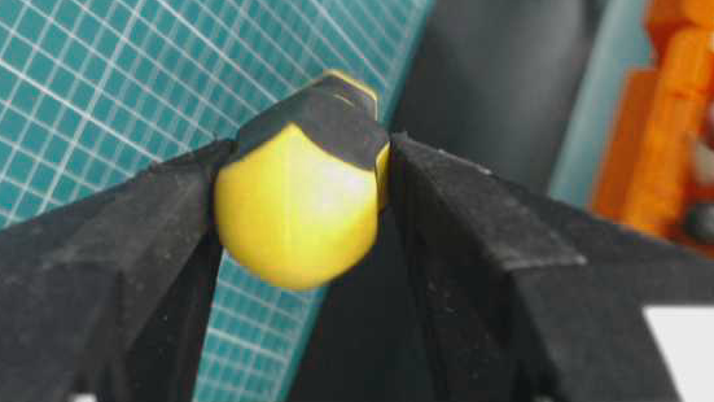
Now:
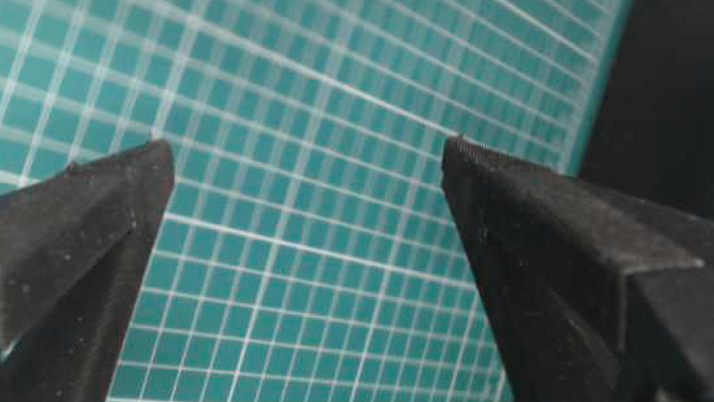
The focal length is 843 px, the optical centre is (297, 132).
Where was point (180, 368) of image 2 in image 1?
hidden
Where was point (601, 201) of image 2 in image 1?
on the gripper
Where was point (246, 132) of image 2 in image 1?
hidden
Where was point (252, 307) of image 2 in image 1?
hidden
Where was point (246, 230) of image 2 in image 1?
hidden
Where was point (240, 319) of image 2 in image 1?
hidden
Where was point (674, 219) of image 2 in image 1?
on the gripper
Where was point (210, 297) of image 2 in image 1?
hidden
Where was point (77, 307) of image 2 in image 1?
on the gripper
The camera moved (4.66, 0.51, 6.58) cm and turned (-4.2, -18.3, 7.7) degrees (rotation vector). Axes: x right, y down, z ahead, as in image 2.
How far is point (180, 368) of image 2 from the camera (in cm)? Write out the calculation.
Match in image 1: hidden, so can't triangulate
Estimated depth ≈ 23.0 cm
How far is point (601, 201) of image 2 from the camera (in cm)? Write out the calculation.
Match in image 1: it moves with the camera, so can't triangulate
Estimated depth ≈ 11.5 cm
